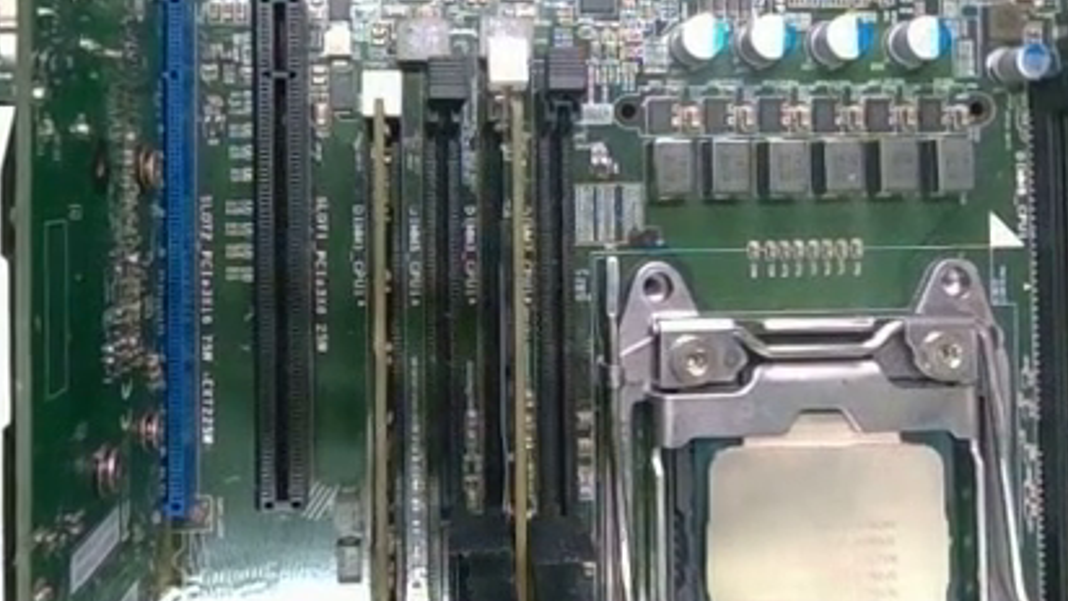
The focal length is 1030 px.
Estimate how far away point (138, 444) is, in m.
0.16
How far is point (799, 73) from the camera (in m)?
0.19
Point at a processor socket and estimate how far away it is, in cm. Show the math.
Position in the image: (830, 537)
Edges: (708, 537), (950, 537)
Size in pixels = 950 - 708 = 242 px
True size: about 4.3 cm
Depth = focal length * true size / size in pixels = 1030 * 4.3 / 242 = 18.3 cm
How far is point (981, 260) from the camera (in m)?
0.19
